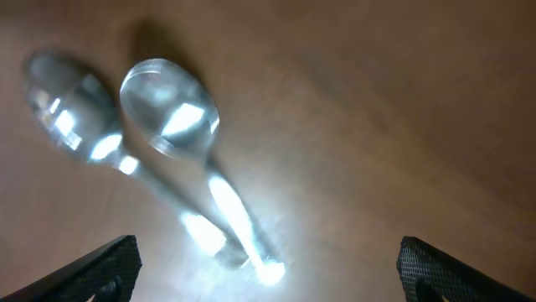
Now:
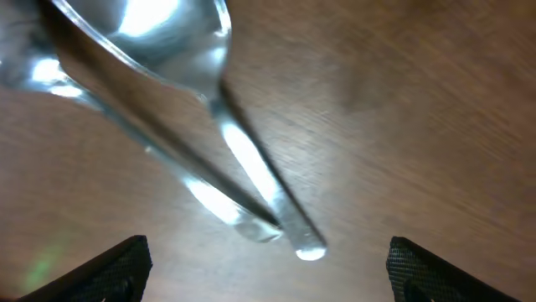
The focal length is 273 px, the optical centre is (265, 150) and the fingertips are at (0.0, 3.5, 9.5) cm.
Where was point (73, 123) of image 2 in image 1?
[108, 184]
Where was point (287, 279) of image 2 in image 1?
out of view
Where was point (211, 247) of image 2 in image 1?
[195, 277]
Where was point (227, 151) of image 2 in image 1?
[212, 195]
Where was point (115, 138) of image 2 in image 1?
[136, 193]
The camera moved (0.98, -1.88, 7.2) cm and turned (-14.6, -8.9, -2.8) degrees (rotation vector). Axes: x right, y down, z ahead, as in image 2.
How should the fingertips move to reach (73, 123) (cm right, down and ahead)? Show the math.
Same point in image 1: (108, 184)
Lens distortion: small
With the camera's turn undone = (108, 184) rotated by (14.6, 8.9, 2.8) degrees = (160, 108)
Shift in x = 160 - 73 = 87 px
Pixels from centre = 160 - 265 = -105 px
Depth = (focal length * move right - pixels from centre * move ahead) / shift = (273 * 0.98 - (-105) * 7.2) / 87 = (267.54 - (-756)) / 87 = 1023.54 / 87 = 11.8 cm
Right of the camera: about -8.5 cm
Down from the camera: about -1.1 cm
Offset = (right, down, depth) - fingertips = (-8.5, -1.1, 11.8) - (0.0, 3.5, 9.5) = (-8.5, -4.6, 2.3) cm
Between the fingers? no
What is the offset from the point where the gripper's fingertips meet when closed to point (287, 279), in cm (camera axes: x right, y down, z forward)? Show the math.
Same point in image 1: out of view, so can't triangulate
Depth: about 19.1 cm
Right of the camera = (x - centre x) * depth / focal length = (287 - 265) * 19.1 / 273 = 1.5 cm
Down from the camera = (y - centre y) * depth / focal length = (279 - 150) * 19.1 / 273 = 9.0 cm
Offset = (right, down, depth) - fingertips = (1.5, 9.0, 19.1) - (0.0, 3.5, 9.5) = (1.5, 5.5, 9.6) cm
Between the fingers? no
